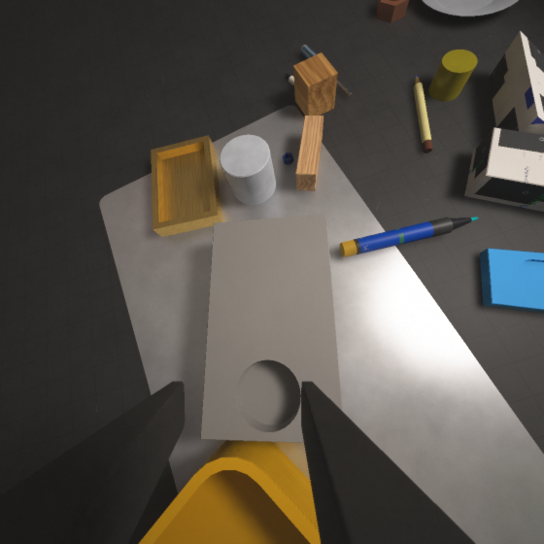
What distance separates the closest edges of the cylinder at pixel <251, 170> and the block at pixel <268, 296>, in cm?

4.8 centimeters

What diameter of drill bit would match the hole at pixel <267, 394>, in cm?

5.4 centimeters

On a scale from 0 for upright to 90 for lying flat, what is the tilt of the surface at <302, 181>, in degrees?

0 deg

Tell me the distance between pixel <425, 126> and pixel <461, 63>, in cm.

7.6 centimeters

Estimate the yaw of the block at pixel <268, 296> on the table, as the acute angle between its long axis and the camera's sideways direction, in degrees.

89 deg

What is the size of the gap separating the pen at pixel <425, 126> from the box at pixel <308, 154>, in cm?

11.8 centimeters

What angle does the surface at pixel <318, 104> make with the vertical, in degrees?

0 deg

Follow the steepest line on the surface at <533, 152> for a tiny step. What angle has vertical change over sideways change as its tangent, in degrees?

0 deg

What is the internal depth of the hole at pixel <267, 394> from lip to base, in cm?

2.0 centimeters

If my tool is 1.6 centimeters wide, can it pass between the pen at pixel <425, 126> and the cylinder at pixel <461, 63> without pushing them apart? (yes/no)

no

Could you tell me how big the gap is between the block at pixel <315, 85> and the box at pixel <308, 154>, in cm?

2.7 centimeters

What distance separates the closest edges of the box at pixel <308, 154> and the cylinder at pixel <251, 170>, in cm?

2.7 centimeters

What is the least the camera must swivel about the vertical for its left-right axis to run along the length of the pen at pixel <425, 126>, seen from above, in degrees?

88 deg

